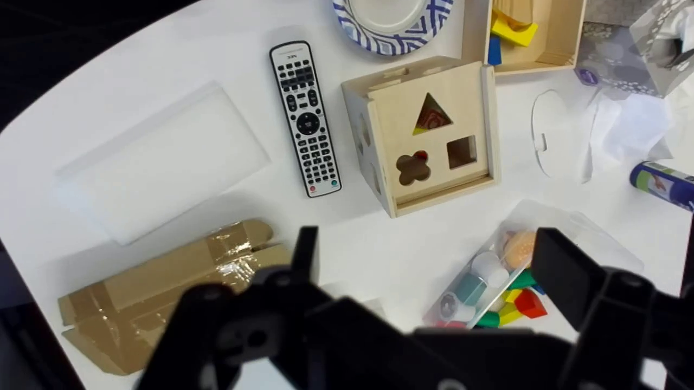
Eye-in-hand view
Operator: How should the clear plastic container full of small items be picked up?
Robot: Gently, keeping it level
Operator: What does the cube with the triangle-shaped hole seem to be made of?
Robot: It seems to be made of light-coloured wood.
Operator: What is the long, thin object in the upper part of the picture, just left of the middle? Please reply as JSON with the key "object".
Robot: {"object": "remote control"}
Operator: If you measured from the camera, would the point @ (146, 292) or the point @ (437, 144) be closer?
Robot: point @ (437, 144)
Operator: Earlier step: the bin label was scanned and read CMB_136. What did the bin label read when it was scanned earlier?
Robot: The bin label read CMB_136.
